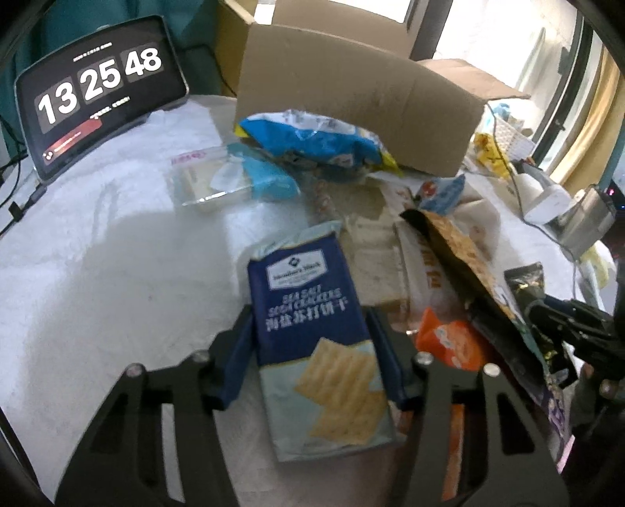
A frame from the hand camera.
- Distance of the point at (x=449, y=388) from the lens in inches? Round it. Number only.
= 2
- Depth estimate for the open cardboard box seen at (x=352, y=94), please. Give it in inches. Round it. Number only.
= 7
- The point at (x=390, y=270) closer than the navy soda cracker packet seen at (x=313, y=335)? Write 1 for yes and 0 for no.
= 0
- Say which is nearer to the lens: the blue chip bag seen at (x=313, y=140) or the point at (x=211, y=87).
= blue chip bag seen at (x=313, y=140)
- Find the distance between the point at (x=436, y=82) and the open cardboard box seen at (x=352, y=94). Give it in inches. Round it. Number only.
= 4
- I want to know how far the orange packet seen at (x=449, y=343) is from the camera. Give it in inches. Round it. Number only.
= 4
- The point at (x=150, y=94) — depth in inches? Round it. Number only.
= 8
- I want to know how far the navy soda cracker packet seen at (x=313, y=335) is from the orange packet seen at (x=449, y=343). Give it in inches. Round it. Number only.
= 3
